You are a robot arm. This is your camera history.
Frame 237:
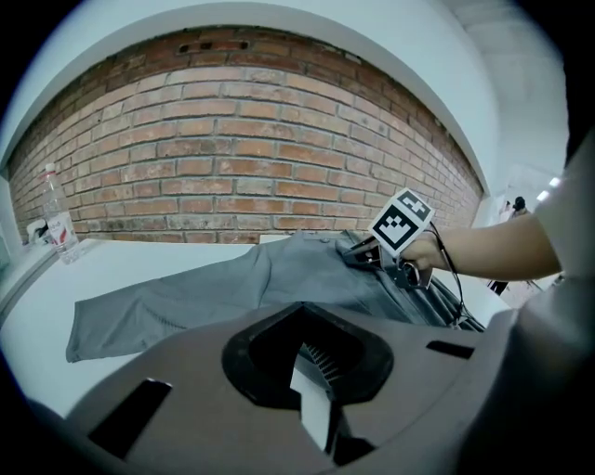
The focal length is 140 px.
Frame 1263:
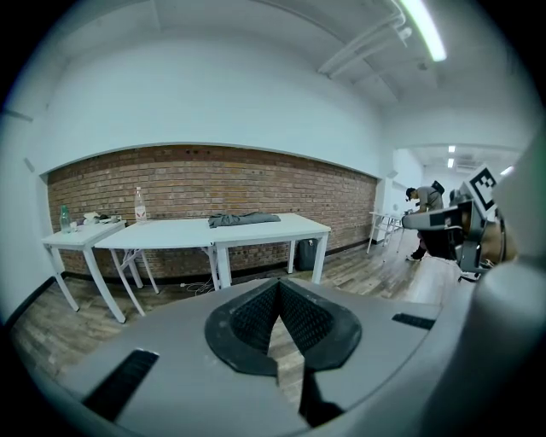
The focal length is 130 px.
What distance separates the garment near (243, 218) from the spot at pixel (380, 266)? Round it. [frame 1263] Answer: 210 cm
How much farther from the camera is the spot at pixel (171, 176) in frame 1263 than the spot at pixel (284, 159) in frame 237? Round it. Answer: 57 cm
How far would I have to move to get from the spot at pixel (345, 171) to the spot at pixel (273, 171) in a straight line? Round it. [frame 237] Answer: 25 cm
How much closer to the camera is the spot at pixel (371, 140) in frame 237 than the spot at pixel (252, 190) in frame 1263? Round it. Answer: 87 cm
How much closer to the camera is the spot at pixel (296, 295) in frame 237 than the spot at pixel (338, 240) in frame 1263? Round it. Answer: 181 cm
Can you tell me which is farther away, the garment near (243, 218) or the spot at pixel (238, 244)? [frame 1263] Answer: the garment near (243, 218)
